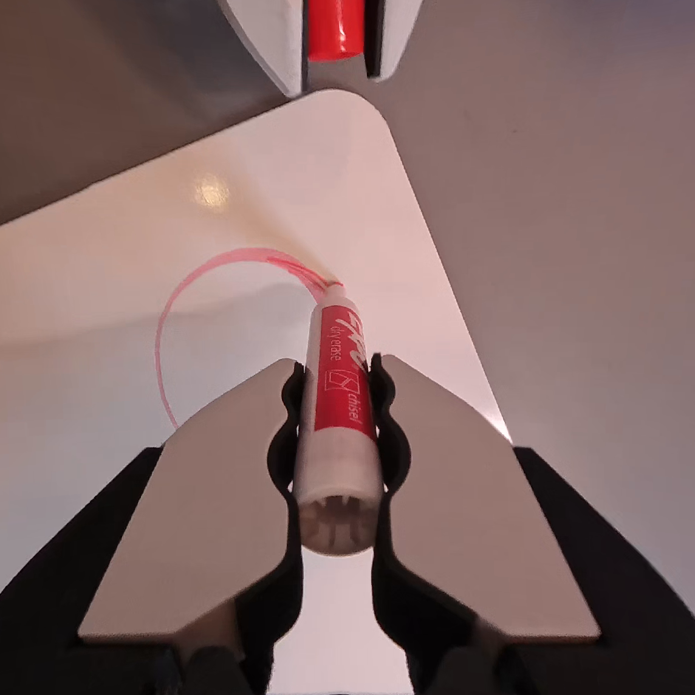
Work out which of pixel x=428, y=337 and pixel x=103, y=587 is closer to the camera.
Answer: Should be pixel x=103, y=587.
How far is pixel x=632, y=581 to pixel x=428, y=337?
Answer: About 5.5 in apart.
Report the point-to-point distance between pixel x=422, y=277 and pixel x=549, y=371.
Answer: I get 2.7 in.
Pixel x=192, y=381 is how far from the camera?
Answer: Maybe 7.3 in.
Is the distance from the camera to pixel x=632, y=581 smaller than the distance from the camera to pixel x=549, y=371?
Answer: yes
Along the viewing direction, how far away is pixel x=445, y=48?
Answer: Looks like 7.9 in.
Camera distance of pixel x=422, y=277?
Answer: It's roughly 7.9 in from the lens.
